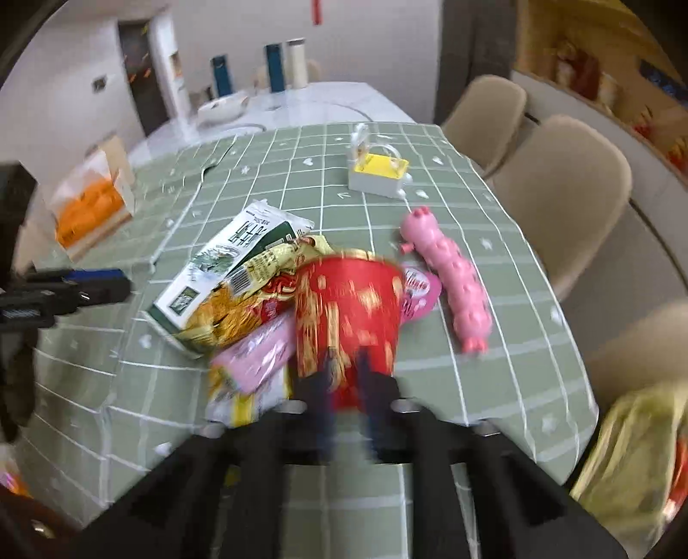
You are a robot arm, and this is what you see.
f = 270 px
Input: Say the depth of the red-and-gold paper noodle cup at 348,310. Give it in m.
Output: 0.141
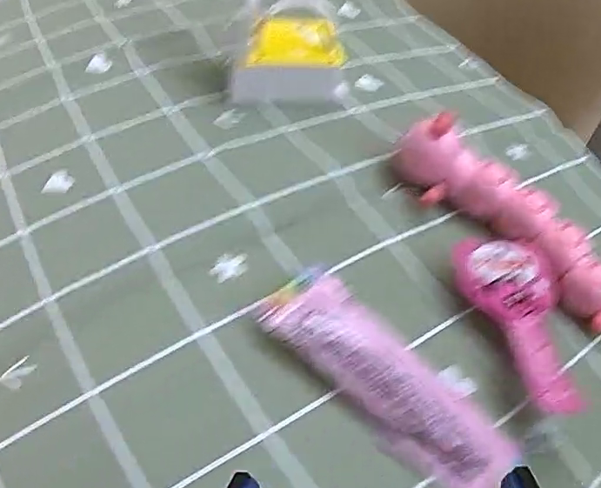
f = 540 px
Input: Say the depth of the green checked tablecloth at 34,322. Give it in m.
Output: 0.203
